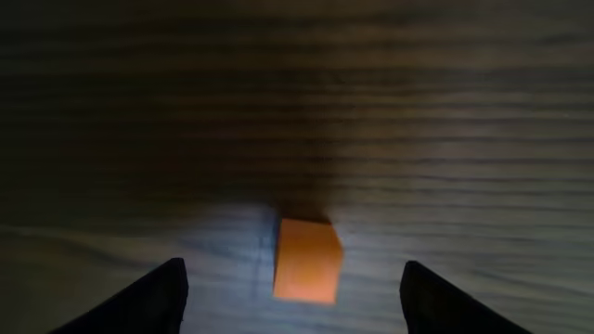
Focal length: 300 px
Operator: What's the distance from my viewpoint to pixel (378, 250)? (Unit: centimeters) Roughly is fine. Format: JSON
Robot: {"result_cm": 15}
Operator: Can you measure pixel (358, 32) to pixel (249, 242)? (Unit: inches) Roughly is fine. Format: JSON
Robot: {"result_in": 4}
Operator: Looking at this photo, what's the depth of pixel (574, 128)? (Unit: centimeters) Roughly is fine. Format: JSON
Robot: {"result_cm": 15}
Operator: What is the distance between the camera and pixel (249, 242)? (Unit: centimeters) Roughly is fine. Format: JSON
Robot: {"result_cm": 15}
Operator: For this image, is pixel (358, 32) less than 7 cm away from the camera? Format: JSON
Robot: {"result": false}
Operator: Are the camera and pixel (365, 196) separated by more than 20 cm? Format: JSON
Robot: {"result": false}
